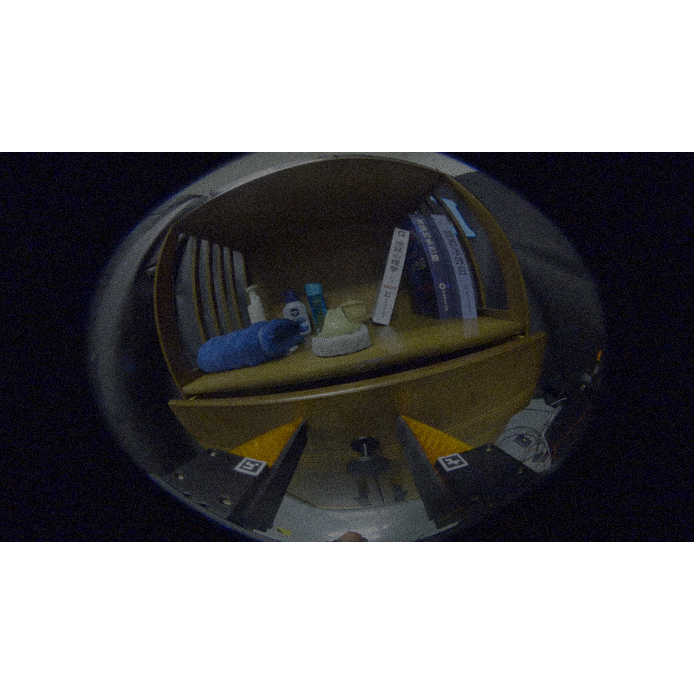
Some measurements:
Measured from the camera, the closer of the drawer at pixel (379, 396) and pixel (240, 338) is the drawer at pixel (379, 396).
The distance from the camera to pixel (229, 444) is 15.4 cm.
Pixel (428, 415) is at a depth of 14.4 cm.
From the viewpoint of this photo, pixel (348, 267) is 46.5 cm away.
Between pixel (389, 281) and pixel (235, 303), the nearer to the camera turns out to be pixel (389, 281).
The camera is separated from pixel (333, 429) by 14.5 cm.
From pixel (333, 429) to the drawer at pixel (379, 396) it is 5.5 cm.
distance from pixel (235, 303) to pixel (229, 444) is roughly 39.2 cm
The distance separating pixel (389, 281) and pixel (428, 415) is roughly 29.1 cm.
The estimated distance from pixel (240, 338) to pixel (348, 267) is 39.2 cm.
